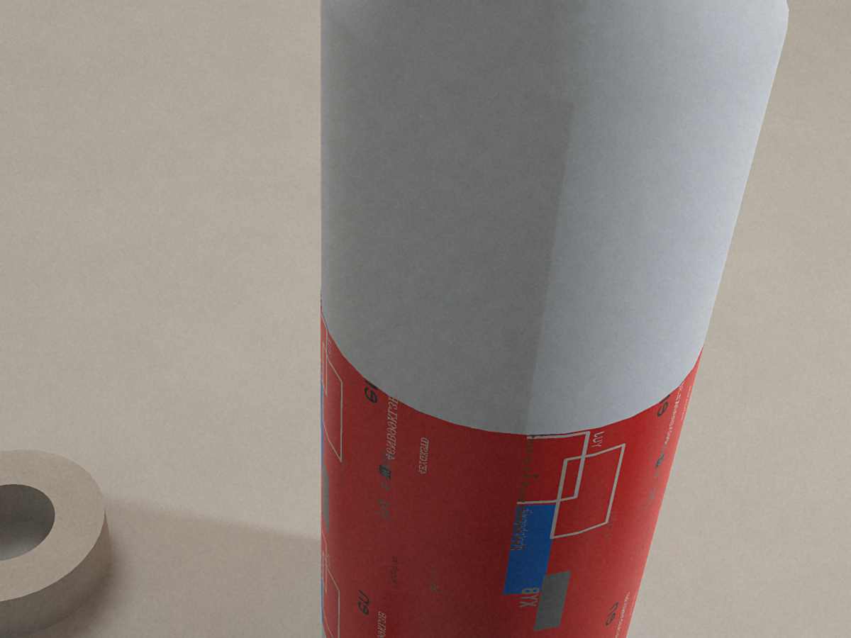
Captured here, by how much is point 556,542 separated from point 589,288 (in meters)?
0.073

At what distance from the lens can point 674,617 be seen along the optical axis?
16.13 inches

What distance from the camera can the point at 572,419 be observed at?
25.2cm

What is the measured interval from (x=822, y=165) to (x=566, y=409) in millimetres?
421

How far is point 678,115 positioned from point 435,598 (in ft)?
0.446

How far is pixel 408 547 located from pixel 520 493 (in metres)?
0.035

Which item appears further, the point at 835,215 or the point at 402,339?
the point at 835,215

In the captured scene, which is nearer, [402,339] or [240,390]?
[402,339]

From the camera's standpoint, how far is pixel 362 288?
0.249m

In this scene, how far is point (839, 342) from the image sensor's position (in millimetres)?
520

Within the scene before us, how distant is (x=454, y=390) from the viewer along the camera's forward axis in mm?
249

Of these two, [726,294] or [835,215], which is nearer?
[726,294]

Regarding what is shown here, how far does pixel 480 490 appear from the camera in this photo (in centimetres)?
26.5

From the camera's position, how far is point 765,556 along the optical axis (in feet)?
1.415

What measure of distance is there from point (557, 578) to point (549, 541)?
15 millimetres

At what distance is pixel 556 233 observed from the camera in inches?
8.67

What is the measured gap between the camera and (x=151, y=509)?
0.433 metres

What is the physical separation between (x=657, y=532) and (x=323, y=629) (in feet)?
0.453

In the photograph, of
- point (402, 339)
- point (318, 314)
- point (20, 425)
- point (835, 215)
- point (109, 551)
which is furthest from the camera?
point (835, 215)

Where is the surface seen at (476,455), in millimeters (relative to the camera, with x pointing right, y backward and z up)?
(11, -259, -28)

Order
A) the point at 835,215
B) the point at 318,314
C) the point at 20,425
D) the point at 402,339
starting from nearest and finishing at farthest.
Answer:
the point at 402,339
the point at 20,425
the point at 318,314
the point at 835,215

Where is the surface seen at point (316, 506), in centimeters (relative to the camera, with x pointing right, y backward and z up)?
(-3.8, -43.8, -6.6)

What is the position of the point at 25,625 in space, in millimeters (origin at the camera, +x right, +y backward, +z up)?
(-124, -389, -95)
